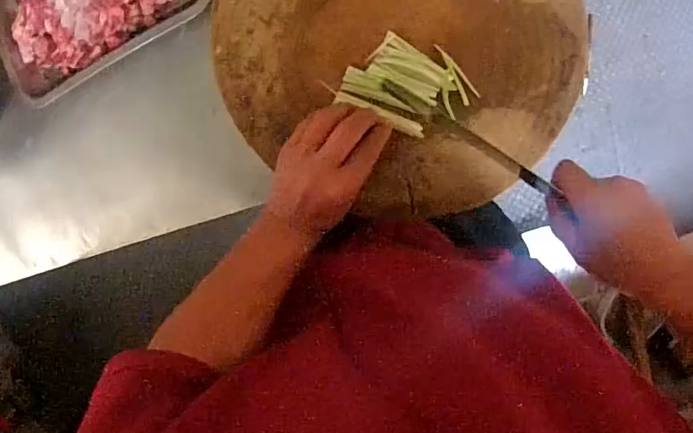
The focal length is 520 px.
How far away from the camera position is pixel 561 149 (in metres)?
1.272

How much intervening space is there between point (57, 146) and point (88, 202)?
8.9cm

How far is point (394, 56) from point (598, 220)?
0.782 ft

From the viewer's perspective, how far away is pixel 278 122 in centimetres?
50.3

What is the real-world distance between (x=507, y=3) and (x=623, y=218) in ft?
0.745

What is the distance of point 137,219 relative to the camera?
654mm

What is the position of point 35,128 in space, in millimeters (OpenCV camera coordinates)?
(-426, -117, 608)

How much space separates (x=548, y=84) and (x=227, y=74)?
1.029 ft

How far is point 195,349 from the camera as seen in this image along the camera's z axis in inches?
15.28

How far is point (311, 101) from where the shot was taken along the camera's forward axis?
0.496 m

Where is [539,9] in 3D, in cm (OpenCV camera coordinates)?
(18.3, -19.6, 44.0)

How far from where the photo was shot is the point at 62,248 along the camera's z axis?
660mm

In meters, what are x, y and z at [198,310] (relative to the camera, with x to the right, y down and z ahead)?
(-0.122, 0.078, 0.413)

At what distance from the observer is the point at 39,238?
656 millimetres

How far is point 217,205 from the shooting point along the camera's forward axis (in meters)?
0.661

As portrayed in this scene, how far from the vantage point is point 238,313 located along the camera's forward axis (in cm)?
41.3
